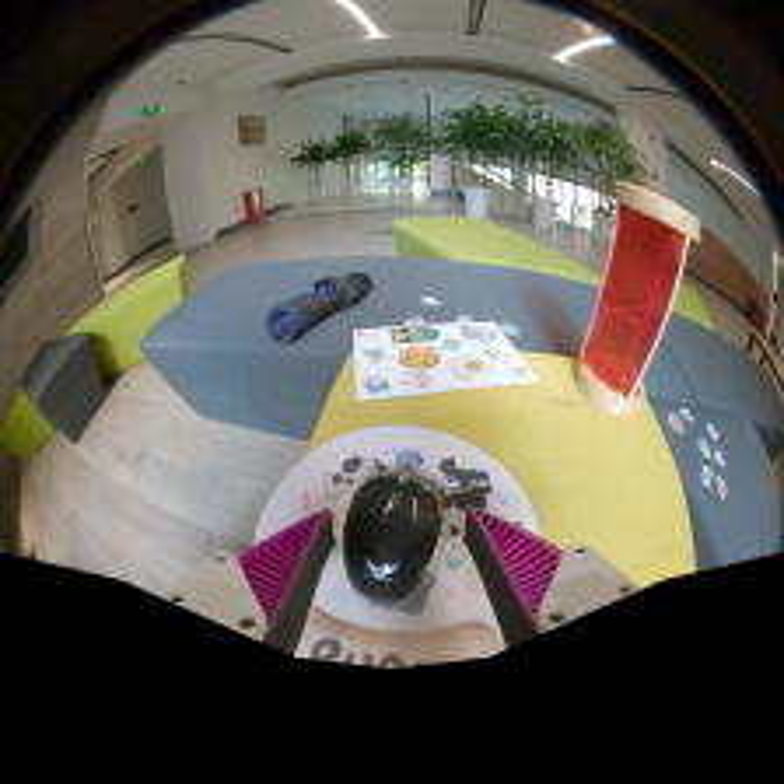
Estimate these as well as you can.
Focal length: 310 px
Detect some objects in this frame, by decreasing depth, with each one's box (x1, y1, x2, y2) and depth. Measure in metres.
1. green potted plant: [290, 136, 329, 200], 4.640 m
2. green potted plant: [329, 130, 371, 196], 4.502 m
3. green potted plant: [374, 112, 430, 192], 4.252 m
4. red fire extinguisher box: [242, 189, 266, 224], 4.069 m
5. yellow-green bench: [392, 217, 714, 329], 0.959 m
6. folded blue umbrella: [266, 273, 371, 346], 0.489 m

